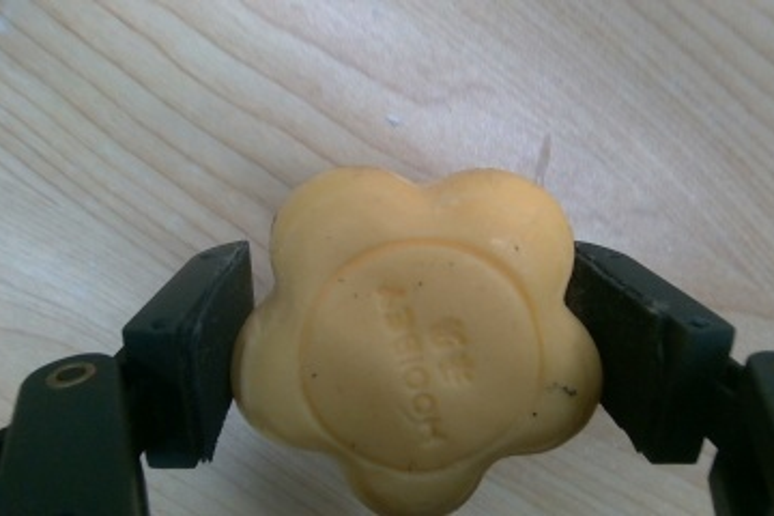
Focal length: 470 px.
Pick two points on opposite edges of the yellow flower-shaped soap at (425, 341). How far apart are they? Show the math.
True size ≈ 5.6 cm
Edges: (240, 338), (592, 344)
Size in the image = sqrt((592 - 240)^2 + (344 - 338)^2) = 352 px
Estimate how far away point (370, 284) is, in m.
0.065
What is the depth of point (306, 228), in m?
0.068
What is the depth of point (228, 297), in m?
0.078
